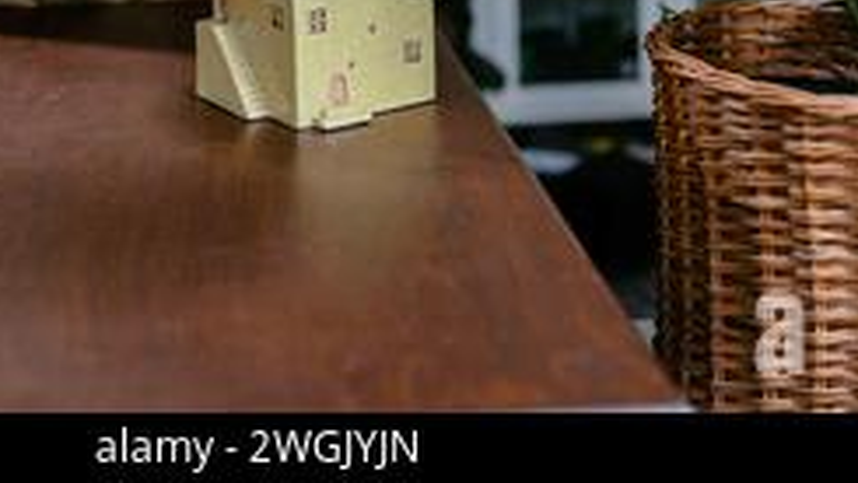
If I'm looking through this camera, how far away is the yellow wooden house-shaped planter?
2.19 m
